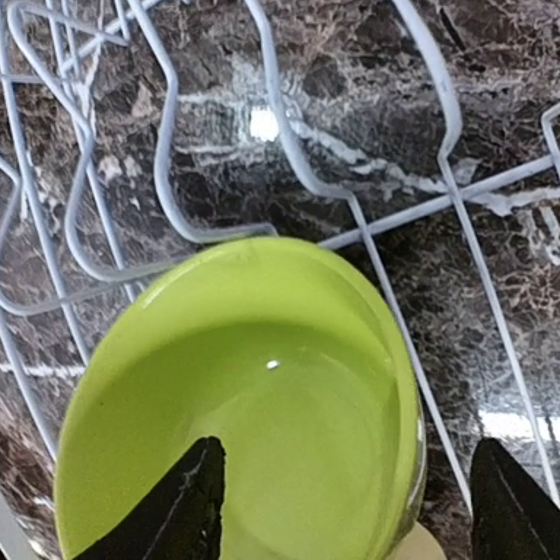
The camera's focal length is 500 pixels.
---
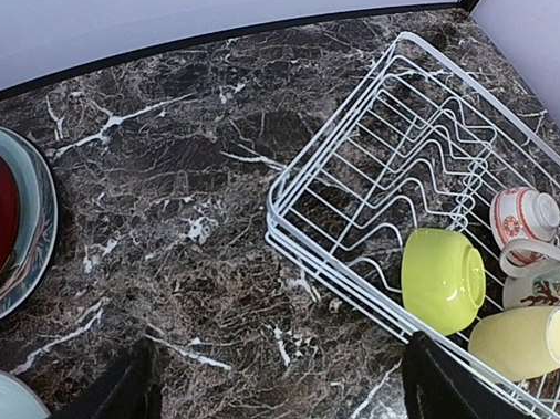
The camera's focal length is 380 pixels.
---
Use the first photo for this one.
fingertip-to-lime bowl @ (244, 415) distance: 0.08 metres
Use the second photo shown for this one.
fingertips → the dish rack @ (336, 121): 0.41 metres
